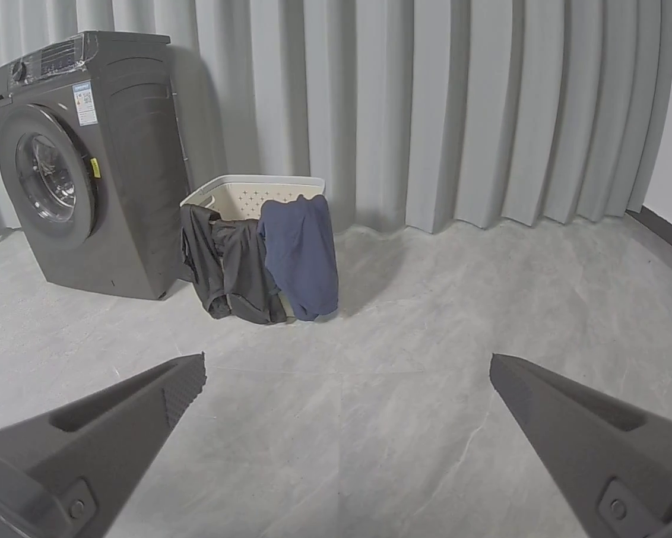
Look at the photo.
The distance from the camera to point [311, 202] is 727mm.
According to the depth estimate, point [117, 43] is 586mm from the camera.
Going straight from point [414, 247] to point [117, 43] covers 1223mm.
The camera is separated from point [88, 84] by 552mm.
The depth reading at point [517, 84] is 909mm.
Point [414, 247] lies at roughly 1207mm from the camera.
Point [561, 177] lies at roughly 1144mm from the camera.
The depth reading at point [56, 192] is 848mm.
